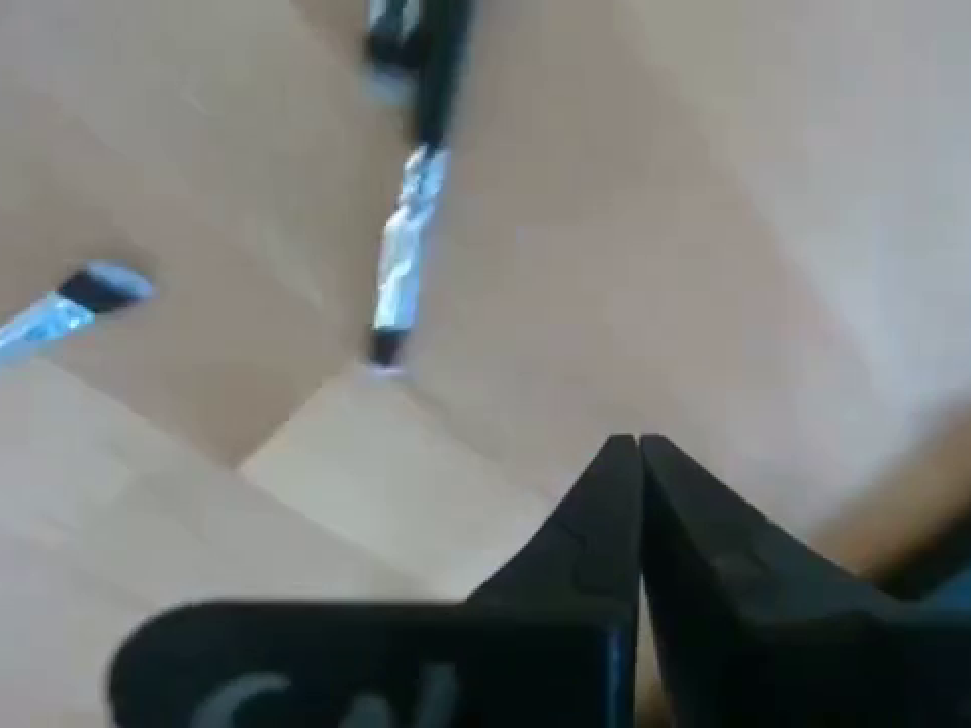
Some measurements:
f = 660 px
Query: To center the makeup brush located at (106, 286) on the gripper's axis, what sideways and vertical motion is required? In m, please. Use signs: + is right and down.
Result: (-0.117, -0.021)
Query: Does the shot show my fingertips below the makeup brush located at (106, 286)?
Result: yes
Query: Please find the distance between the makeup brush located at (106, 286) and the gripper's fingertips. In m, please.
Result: 0.127
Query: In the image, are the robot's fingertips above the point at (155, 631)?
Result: yes
